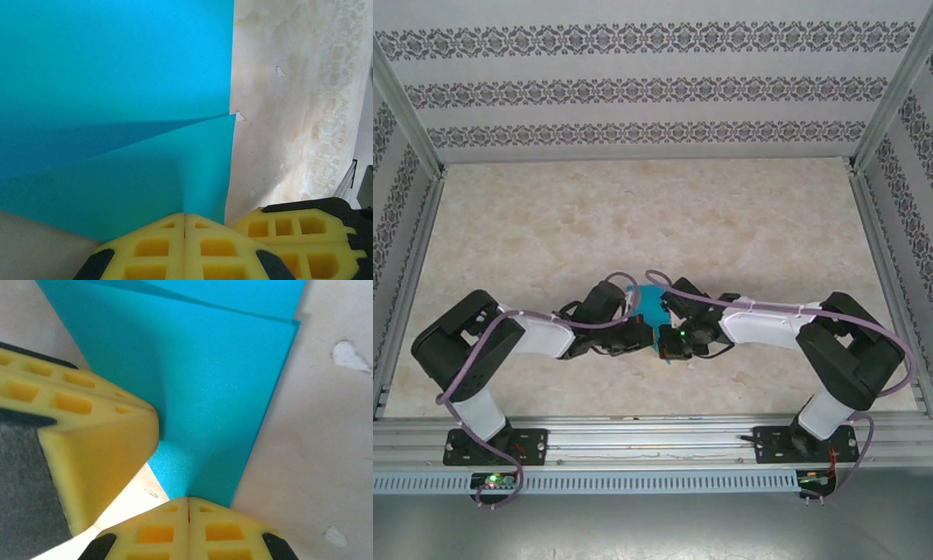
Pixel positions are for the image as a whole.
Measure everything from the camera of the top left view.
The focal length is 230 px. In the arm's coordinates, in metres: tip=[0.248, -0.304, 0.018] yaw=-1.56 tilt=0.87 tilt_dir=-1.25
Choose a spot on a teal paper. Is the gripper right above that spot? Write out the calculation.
Teal paper: at (116, 87)
Spot straight below the gripper: (178, 222)
Error right in the picture ≈ -0.025 m
Error up in the picture ≈ 0.054 m
Picture right, in the arm's axes = (cos(yaw), sin(yaw)) = (cos(-1.56), sin(-1.56)) = (0.011, -1.000)
Picture up, in the arm's axes = (-sin(yaw), cos(yaw)) = (1.000, 0.011)
Move = error right * picture right + error up * picture up = -0.025 * (0.011, -1.000) + 0.054 * (1.000, 0.011) = (0.054, 0.026) m
New position = tip + move = (0.248, -0.304) + (0.054, 0.026) = (0.302, -0.278) m
Length of the move = sqrt(0.054^2 + 0.026^2) = 0.060 m
Lined up (within 0.02 m)? 0.060 >= 0.02, so no
